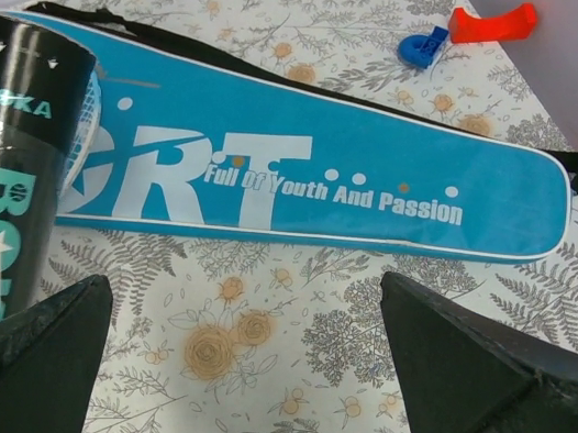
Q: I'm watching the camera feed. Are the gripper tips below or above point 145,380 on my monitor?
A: above
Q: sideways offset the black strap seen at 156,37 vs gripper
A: left 9.7 centimeters
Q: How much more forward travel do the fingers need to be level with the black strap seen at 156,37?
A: about 39.7 centimeters
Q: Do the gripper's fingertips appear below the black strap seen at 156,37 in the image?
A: yes
